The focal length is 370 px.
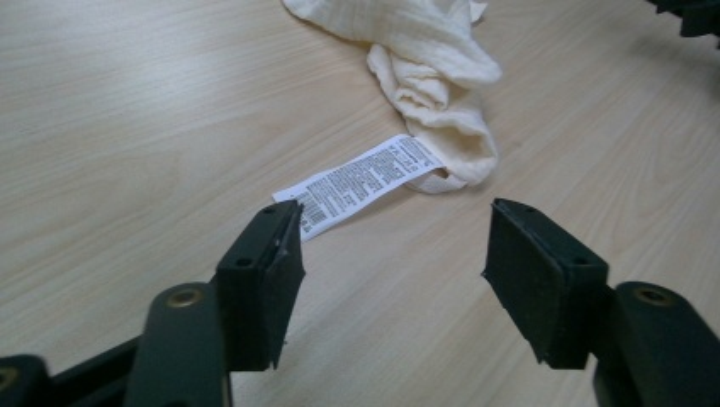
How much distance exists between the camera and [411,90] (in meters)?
0.23

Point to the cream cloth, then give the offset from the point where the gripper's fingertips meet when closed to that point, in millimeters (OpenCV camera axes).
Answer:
(425, 77), offset (31, -86, 113)

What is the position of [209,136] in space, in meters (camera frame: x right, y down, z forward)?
(-0.079, -0.035, 0.192)

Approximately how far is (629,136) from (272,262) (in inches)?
11.43

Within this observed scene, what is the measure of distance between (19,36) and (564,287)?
11.50 inches

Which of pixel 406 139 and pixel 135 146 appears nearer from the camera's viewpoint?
pixel 135 146

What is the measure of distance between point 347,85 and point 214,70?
81 millimetres

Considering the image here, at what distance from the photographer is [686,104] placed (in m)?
0.31

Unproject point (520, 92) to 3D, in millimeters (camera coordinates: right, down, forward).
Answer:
(118, -82, 270)

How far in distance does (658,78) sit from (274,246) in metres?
0.39

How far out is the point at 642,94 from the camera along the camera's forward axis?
0.997 ft

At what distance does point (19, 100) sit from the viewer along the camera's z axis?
18.3 centimetres

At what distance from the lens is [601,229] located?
0.21 meters

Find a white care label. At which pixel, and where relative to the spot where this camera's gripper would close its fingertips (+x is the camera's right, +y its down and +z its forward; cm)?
(362, 180), offset (-0.8, -1.9, 7.7)

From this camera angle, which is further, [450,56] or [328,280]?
[450,56]

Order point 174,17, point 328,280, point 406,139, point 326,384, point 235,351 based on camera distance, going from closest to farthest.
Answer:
point 235,351 < point 326,384 < point 328,280 < point 406,139 < point 174,17

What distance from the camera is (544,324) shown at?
0.08 meters

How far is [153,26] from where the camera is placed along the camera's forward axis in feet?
0.77

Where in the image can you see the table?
[128,128]

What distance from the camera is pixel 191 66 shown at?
0.22 metres
